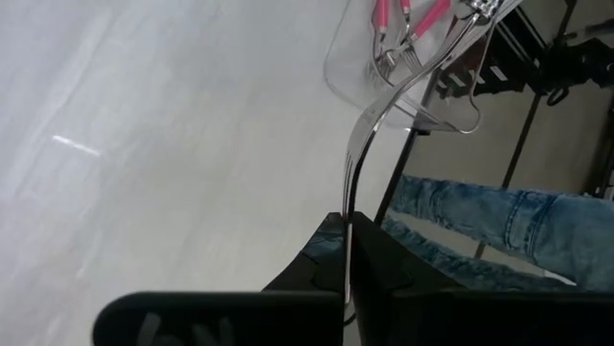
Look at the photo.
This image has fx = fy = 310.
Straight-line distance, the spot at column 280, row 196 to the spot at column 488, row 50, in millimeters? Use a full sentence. The distance separating the spot at column 280, row 196 and the spot at column 488, row 50 is roughly 465mm.
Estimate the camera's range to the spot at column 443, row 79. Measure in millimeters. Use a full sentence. Seen from the camera, the spot at column 443, row 79 lies at a depth of 457mm.
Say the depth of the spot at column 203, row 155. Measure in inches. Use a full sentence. The spot at column 203, row 155 appears at a camera distance of 12.5in.
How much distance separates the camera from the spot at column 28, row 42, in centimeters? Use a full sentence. The estimated depth of the spot at column 28, row 42 from the camera is 24.6cm.
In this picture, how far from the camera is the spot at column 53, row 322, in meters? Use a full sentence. Seen from the camera, the spot at column 53, row 322 lies at a depth of 0.271m.
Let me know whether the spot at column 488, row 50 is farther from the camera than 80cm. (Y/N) N
